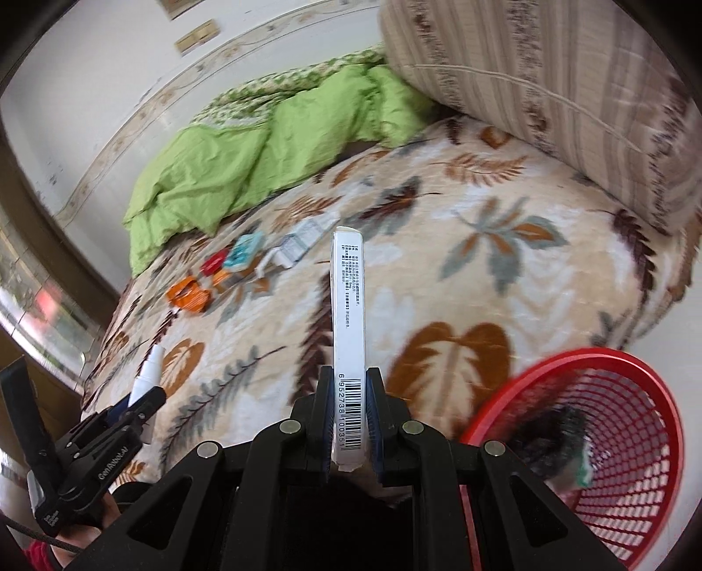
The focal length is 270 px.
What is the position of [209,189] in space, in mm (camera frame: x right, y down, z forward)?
(-365, -302, 606)

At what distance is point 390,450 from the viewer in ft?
0.23

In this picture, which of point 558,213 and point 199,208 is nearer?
point 558,213

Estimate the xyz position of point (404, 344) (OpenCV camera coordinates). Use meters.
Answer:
(0.050, 0.035, 0.225)

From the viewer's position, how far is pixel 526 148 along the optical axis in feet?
1.19

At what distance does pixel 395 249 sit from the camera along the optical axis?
0.31m

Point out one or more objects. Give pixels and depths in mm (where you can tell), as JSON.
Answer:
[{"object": "flat white medicine box", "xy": [349, 308], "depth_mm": 111}, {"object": "window", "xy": [40, 299]}, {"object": "basket", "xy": [614, 461]}]

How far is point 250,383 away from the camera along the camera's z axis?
26.7 cm

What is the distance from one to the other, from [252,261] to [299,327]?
0.20 meters

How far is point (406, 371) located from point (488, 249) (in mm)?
156

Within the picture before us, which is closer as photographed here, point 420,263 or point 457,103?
point 420,263

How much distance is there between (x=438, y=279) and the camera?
25.4cm

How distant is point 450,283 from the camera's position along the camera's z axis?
244 millimetres

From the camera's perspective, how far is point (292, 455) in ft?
0.23

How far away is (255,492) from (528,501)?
70 millimetres

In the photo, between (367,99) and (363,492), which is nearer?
(363,492)

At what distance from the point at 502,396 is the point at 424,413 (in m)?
0.06

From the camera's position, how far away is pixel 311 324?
0.941 feet
